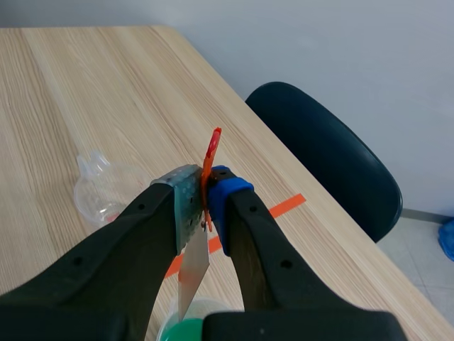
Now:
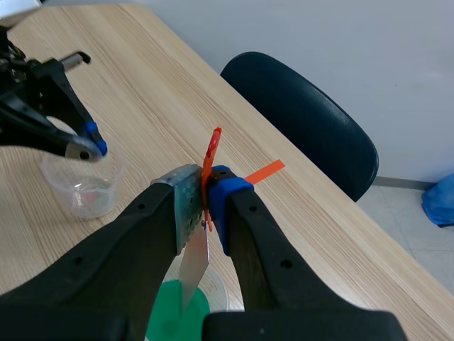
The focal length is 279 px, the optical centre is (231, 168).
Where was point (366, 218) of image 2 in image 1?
[387, 261]
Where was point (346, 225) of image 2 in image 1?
[366, 268]
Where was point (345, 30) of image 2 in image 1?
[371, 62]
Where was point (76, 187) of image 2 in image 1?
[102, 212]
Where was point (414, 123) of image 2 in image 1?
[435, 157]
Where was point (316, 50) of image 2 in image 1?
[339, 80]
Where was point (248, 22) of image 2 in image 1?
[275, 49]
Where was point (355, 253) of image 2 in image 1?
[375, 299]
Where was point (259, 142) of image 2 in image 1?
[282, 174]
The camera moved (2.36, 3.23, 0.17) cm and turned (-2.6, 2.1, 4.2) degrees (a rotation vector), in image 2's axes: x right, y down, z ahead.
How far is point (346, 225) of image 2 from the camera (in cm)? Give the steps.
In image 1: (366, 268)
Lens distortion: small
Corrected for the turn = (366, 268) rotated by (2.6, -2.1, -4.2) degrees = (358, 243)
Disparity in y = 243 - 225 = 18 px
Pixels from centre = 243 - 168 = 75 px
Depth = (focal length * move down - pixels from centre * move ahead) / disparity = (279 * 3.23 - 75 * 0.17) / 18 = (901.17 - 12.75) / 18 = 888.42 / 18 = 49.4 cm
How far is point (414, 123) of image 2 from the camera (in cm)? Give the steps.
In image 1: (435, 157)
Lens distortion: small
Corrected for the turn = (435, 157) rotated by (2.6, -2.1, -4.2) degrees = (419, 130)
Disparity in y = 130 - 123 = 7 px, too small to triangulate
Estimated depth: about 125.3 cm
